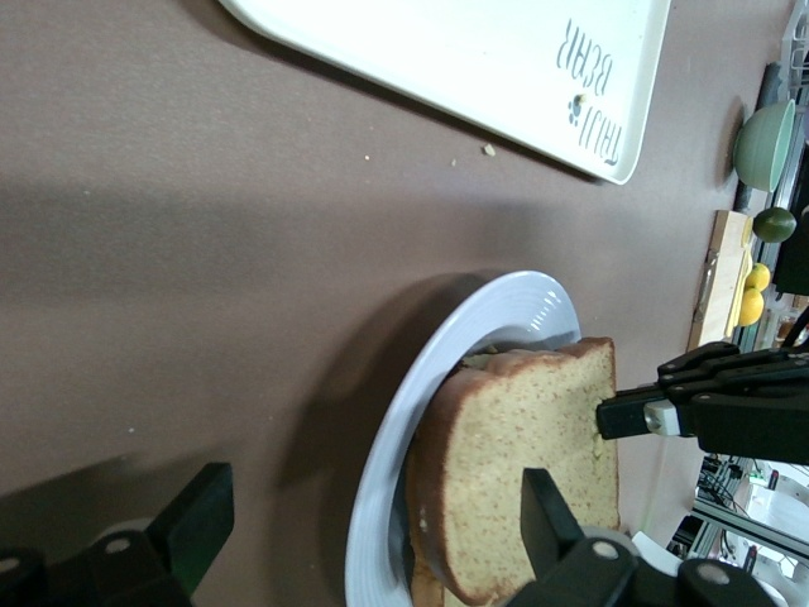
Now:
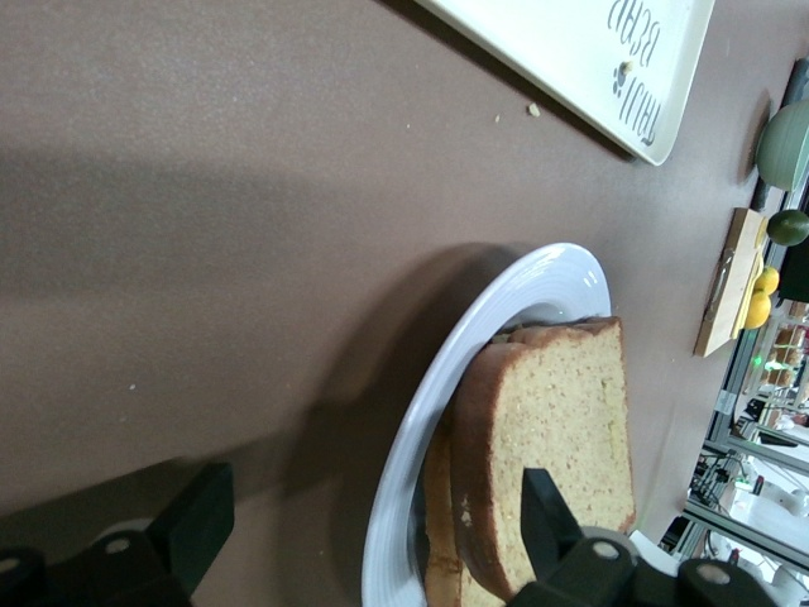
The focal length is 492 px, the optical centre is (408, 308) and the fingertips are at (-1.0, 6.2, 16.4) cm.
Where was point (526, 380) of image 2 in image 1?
[490, 406]
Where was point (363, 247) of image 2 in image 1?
[341, 274]
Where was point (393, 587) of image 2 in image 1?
[377, 588]
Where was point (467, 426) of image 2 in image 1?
[427, 446]
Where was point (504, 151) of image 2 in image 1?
[464, 189]
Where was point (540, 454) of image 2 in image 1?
[502, 473]
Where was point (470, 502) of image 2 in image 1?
[427, 512]
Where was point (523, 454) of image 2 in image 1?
[482, 473]
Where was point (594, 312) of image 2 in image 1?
[568, 330]
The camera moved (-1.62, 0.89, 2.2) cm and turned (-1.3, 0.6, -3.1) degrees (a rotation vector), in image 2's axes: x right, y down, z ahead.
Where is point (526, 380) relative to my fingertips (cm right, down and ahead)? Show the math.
In image 1: (490, 406)
Lens distortion: small
Corrected for the turn = (490, 406) rotated by (1.3, -0.6, 3.1) degrees = (479, 398)
Disparity in x = 479 - 526 = -47 px
Pixels from centre = 479 - 408 = 71 px
Depth = (focal length × move right - pixels from centre × move ahead) / disparity = (492 × (-1.62) - 71 × 2.2) / (-47) = (-797.04 - 156.2) / (-47) = -953.24 / (-47) = 20.3 cm
Right of the camera = (x - centre x) × depth / focal length = (526 - 408) × 20.3 / 492 = 4.9 cm
Down from the camera = (y - centre y) × depth / focal length = (380 - 308) × 20.3 / 492 = 3.0 cm
Offset = (right, down, depth) - fingertips = (4.9, 3.0, 20.3) - (-1.0, 6.2, 16.4) = (5.9, -3.2, 3.9) cm
Would closing now pinch that exact spot? no
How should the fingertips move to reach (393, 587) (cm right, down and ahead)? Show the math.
In image 1: (377, 588)
Lens distortion: small
Corrected for the turn = (377, 588) rotated by (1.3, -0.6, 3.1) degrees = (358, 571)
Disparity in x = 358 - 393 = -35 px
Pixels from centre = 358 - 408 = -50 px
Depth = (focal length × move right - pixels from centre × move ahead) / disparity = (492 × (-1.62) - (-50) × 2.2) / (-35) = (-797.04 - (-110)) / (-35) = -687.04 / (-35) = 19.6 cm
Right of the camera = (x - centre x) × depth / focal length = (393 - 408) × 19.6 / 492 = -0.6 cm
Down from the camera = (y - centre y) × depth / focal length = (587 - 308) × 19.6 / 492 = 11.1 cm
Offset = (right, down, depth) - fingertips = (-0.6, 11.1, 19.6) - (-1.0, 6.2, 16.4) = (0.4, 4.9, 3.2) cm
Would closing now pinch that exact spot? no
